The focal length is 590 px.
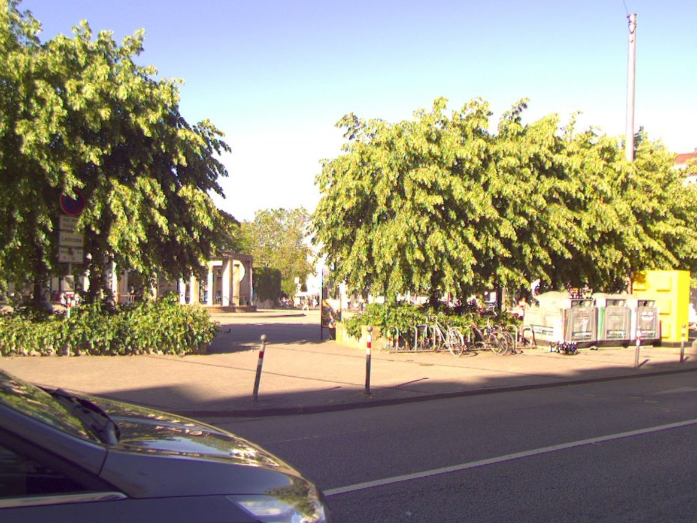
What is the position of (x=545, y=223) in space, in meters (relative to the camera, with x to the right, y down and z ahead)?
(5.81, -1.07, 18.35)

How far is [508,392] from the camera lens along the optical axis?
1008cm

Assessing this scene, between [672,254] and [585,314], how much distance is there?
6471 millimetres

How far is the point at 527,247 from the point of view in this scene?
18574 millimetres

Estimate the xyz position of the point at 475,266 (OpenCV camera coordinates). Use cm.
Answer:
(372, 15, 1798)

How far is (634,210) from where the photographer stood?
2157 cm

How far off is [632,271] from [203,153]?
15275 mm

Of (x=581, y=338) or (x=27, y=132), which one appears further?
(x=581, y=338)

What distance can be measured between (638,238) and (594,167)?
3.09 meters

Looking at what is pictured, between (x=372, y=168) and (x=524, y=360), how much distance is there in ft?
22.7

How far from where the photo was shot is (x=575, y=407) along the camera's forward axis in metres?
8.52

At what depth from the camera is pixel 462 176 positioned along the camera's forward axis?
17145 mm

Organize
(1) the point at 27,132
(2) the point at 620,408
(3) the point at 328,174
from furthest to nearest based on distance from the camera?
1. (3) the point at 328,174
2. (1) the point at 27,132
3. (2) the point at 620,408

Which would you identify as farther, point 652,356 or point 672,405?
point 652,356

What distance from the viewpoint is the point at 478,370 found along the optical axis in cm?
1208

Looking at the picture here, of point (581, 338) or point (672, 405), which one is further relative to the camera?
point (581, 338)

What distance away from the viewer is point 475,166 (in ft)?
56.4

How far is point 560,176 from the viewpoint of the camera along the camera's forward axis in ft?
60.8

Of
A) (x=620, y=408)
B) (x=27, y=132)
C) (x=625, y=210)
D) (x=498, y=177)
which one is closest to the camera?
(x=620, y=408)

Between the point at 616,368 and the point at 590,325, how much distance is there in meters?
4.84

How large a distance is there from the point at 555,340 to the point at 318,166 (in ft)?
27.1

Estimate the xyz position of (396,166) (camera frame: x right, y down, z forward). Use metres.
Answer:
(1.27, -2.48, 16.50)

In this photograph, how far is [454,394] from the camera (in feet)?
32.4
